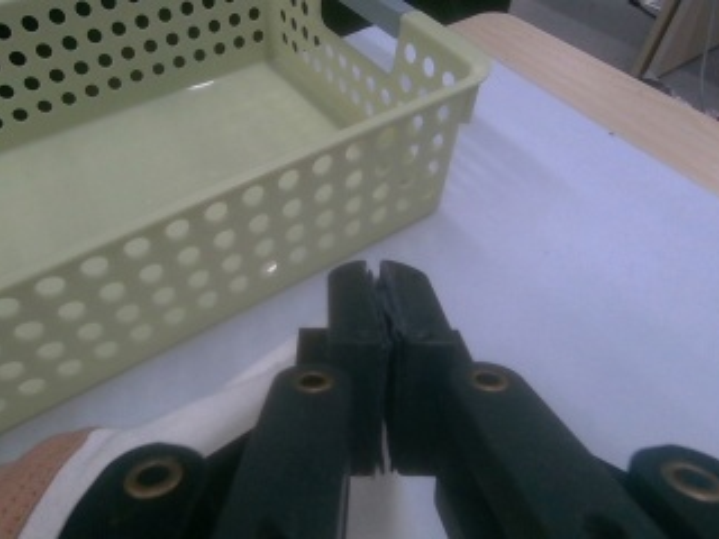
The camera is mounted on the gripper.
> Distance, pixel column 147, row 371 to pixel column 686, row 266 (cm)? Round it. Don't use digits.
Twenty-six centimetres
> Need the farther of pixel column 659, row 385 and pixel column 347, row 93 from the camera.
Pixel column 347, row 93
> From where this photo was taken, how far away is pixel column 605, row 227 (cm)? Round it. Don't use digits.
Twenty-six centimetres
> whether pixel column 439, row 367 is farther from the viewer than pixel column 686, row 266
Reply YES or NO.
NO
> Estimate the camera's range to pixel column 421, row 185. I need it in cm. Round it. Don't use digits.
Twenty-four centimetres
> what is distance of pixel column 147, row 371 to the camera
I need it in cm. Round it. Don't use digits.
Twenty-one centimetres
